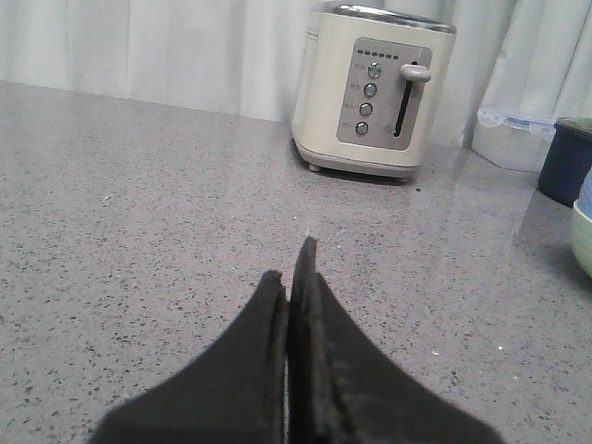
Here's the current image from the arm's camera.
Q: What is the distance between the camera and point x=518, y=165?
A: about 68.8 cm
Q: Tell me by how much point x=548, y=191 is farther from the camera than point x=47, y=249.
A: about 28.9 cm
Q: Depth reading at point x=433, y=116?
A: about 50.6 cm
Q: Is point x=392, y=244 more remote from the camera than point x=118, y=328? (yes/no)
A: yes
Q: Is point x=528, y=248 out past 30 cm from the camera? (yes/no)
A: yes
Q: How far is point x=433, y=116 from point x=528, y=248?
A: about 17.5 cm
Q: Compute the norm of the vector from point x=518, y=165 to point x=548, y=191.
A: about 11.5 cm
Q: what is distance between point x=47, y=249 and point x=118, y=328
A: about 9.7 cm
